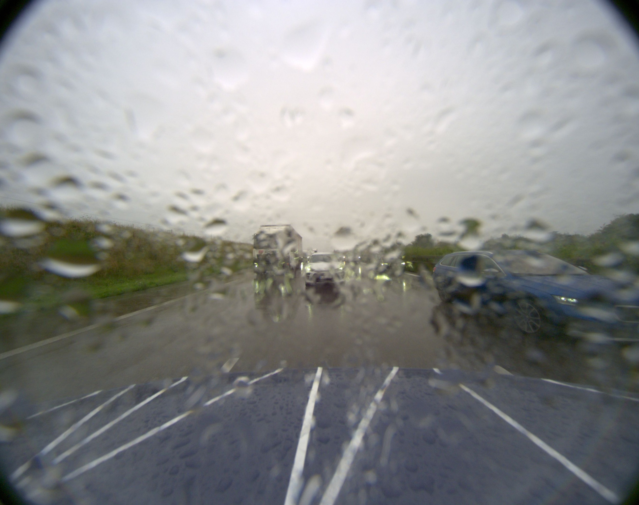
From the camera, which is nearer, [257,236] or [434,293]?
[434,293]

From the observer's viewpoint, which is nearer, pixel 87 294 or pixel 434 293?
pixel 434 293

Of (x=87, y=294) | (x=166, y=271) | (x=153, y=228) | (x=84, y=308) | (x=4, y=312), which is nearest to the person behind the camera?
(x=4, y=312)

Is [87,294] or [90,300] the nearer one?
[90,300]

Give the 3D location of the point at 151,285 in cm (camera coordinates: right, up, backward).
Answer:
(-924, -164, -1222)

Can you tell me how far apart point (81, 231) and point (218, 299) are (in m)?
13.6

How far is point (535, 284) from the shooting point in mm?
4171

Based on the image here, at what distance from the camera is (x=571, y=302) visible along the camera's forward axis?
3.54 m

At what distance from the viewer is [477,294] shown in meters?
4.97

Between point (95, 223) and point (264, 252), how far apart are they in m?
13.8

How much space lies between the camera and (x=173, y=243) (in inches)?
941

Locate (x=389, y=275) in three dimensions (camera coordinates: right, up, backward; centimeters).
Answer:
(463, -135, -1506)

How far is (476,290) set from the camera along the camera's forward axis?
5.00 meters

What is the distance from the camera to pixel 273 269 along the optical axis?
1618cm

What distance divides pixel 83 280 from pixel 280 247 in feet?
34.7

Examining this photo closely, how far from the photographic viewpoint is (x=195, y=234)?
3146 centimetres

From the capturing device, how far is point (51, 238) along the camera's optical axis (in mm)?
12456

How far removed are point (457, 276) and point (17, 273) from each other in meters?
16.6

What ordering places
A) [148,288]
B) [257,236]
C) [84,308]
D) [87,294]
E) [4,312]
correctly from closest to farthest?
[4,312] → [84,308] → [87,294] → [148,288] → [257,236]

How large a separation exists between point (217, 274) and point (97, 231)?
855 centimetres

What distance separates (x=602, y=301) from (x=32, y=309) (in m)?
13.9

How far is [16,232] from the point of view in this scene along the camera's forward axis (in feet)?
35.6

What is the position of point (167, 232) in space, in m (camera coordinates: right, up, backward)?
(-17.66, 2.63, -25.83)
